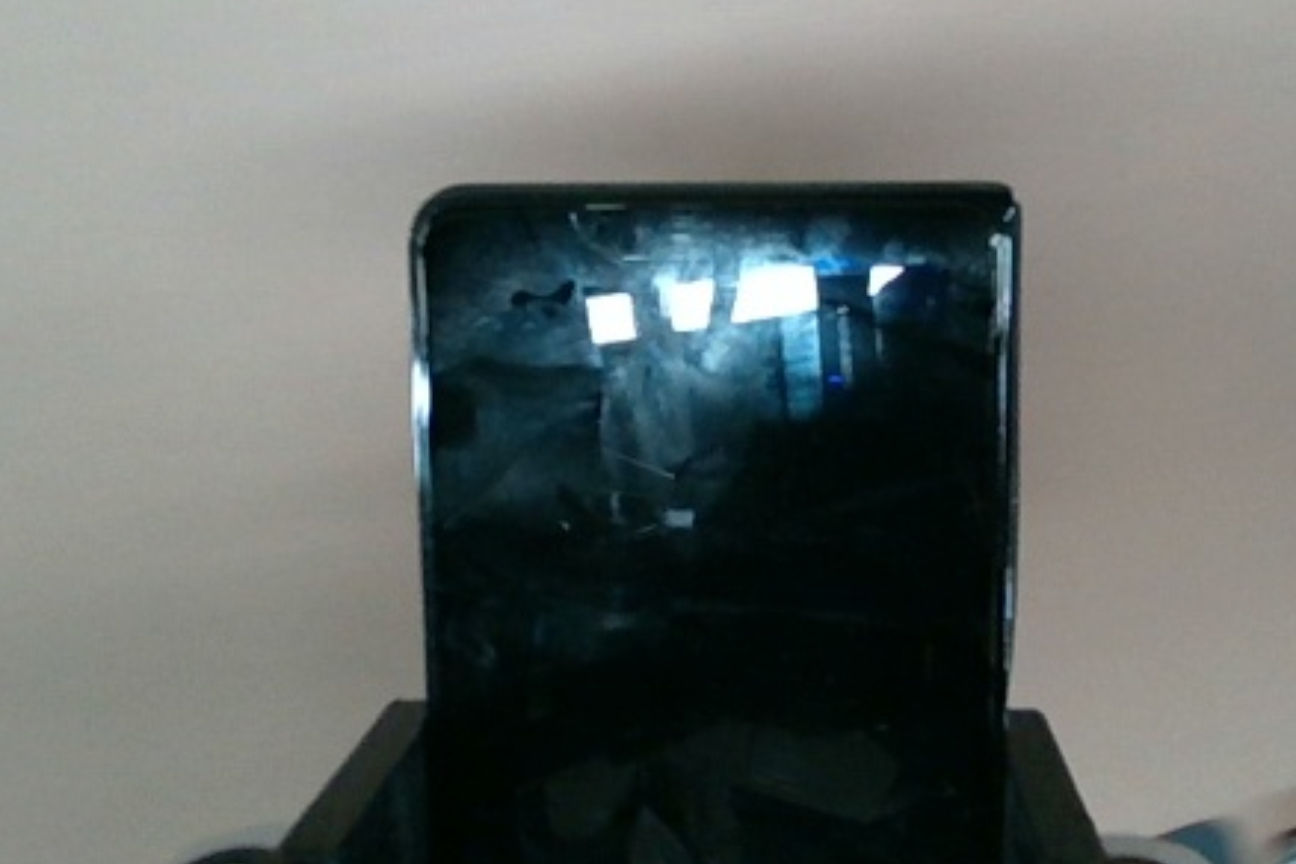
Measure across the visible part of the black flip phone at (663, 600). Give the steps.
True size ~ 7.0 cm
Edges: (427, 600), (1010, 600)
Size in the image = 1010 - 427 = 583 px
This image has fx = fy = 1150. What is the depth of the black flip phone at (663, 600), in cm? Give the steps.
Distance from the camera = focal length * true size / size in the image = 1150 * 7.0 / 583 = 13.8 cm
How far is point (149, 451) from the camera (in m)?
0.308
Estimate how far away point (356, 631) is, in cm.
32.9
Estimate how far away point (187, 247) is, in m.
0.293
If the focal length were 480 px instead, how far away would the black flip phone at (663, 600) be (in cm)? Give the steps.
Distance from the camera = focal length * true size / size in the image = 480 * 7.0 / 583 = 5.8 cm
